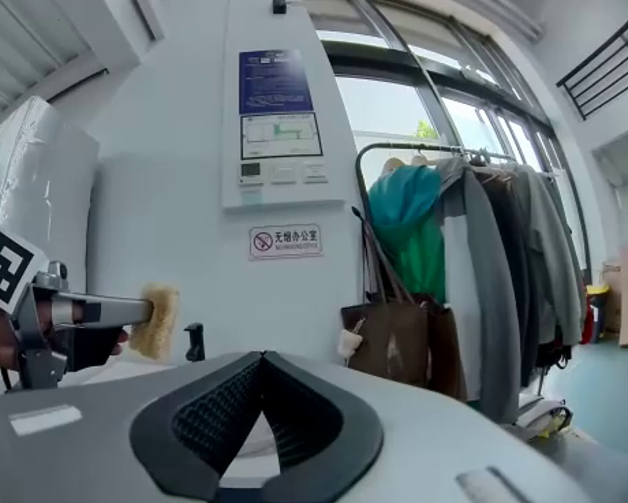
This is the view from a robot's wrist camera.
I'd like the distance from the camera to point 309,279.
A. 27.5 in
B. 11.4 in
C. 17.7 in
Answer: A. 27.5 in
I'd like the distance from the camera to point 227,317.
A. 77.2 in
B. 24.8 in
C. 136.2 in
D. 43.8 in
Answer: B. 24.8 in
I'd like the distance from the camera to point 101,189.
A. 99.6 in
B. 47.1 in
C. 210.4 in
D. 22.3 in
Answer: D. 22.3 in
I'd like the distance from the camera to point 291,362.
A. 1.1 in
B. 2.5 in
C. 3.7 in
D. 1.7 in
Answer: C. 3.7 in
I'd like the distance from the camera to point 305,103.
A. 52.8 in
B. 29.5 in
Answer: B. 29.5 in
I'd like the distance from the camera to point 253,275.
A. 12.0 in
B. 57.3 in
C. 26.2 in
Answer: C. 26.2 in
